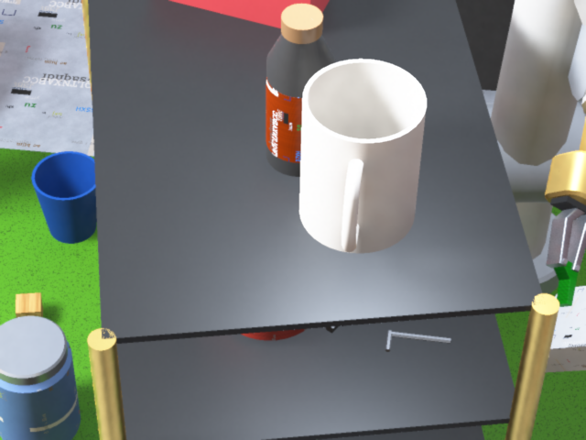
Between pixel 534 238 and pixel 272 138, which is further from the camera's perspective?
pixel 534 238

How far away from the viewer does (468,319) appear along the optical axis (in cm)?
128.2

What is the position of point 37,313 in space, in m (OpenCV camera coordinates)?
(-0.264, 0.096, 1.609)

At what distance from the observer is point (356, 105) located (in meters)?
1.154

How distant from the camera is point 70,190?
5.651ft

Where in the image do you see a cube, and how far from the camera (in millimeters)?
(28, 304), 1614 millimeters

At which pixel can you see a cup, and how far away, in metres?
(67,183), 1.717 metres

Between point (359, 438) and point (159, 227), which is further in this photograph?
point (359, 438)

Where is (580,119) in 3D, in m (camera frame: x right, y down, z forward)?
(0.286, -0.099, 1.547)

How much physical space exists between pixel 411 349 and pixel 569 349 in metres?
0.130

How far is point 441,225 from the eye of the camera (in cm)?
116.8

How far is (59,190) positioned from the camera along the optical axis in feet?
5.637

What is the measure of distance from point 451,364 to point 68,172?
2.015 feet

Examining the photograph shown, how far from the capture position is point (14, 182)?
1.772m

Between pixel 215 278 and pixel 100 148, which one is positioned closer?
pixel 215 278

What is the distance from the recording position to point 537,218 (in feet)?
5.267

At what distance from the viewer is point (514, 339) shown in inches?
64.00

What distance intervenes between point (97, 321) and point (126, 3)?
1.367 ft

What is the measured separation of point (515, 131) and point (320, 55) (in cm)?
42.1
